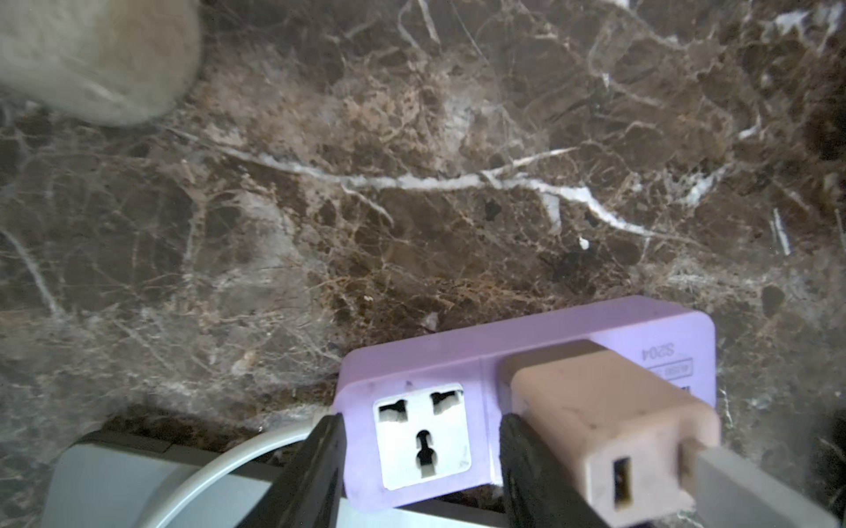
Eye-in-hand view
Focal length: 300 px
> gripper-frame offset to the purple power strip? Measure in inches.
4 in right, 0 in up and 1 in forward
